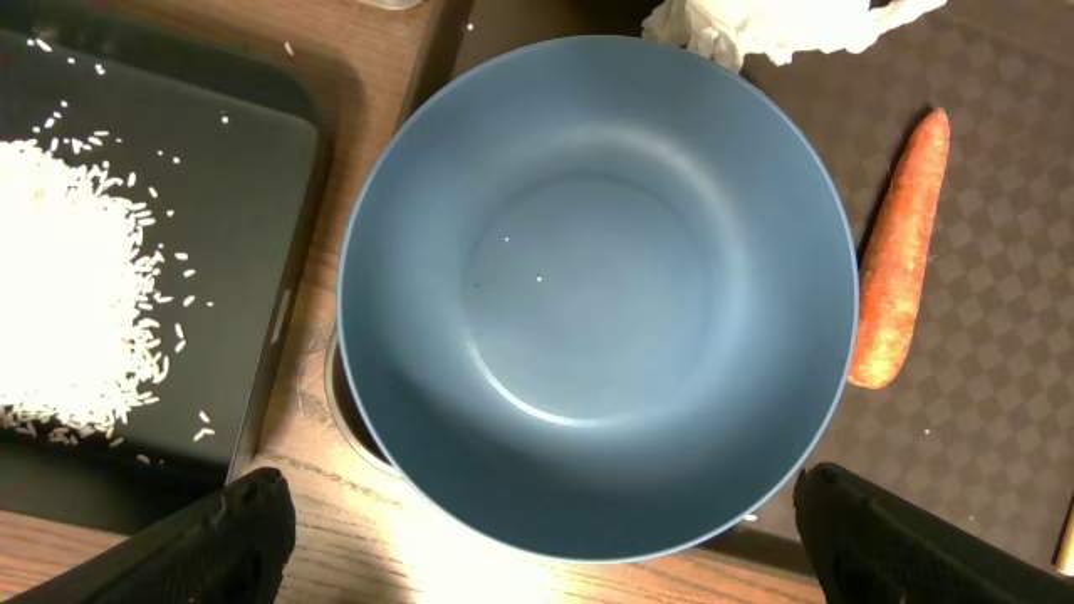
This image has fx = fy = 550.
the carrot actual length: 12.8 cm
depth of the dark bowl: 25.2 cm
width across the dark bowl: 19.8 cm
